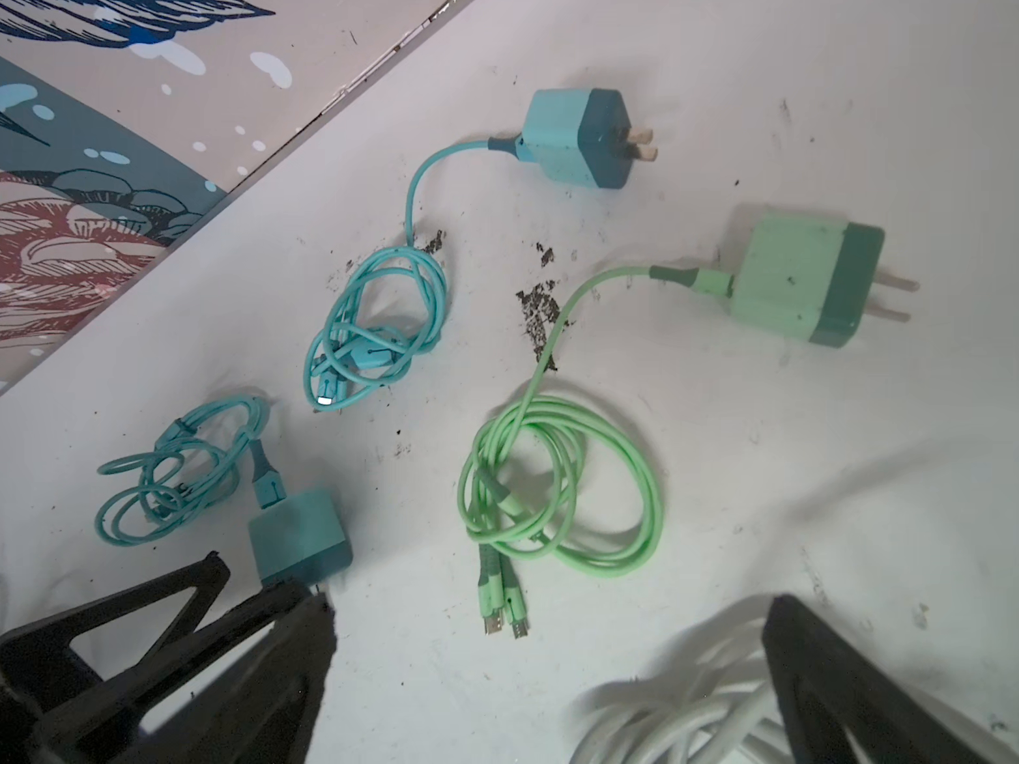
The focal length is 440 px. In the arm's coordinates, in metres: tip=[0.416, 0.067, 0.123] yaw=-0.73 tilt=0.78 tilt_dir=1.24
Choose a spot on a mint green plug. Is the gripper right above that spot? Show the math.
Mint green plug: at (809, 288)
Going straight down, the gripper lands at: (640, 554)
Error right in the picture ≈ 0.071 m
Error up in the picture ≈ 0.094 m
Picture right, in the arm's axes = (cos(yaw), sin(yaw)) = (cos(-0.73), sin(-0.73)) = (0.745, -0.667)
Picture up, in the arm's axes = (-sin(yaw), cos(yaw)) = (0.667, 0.745)
Move = error right · picture right + error up · picture up = 0.071 · (0.745, -0.667) + 0.094 · (0.667, 0.745) = (0.116, 0.023) m
New position = tip + move = (0.416, 0.067) + (0.116, 0.023) = (0.532, 0.090) m
Distance to move = √(0.116² + 0.023²) = 0.118 m
Lined up (within 0.02 m)? 0.118 ≥ 0.02, so no
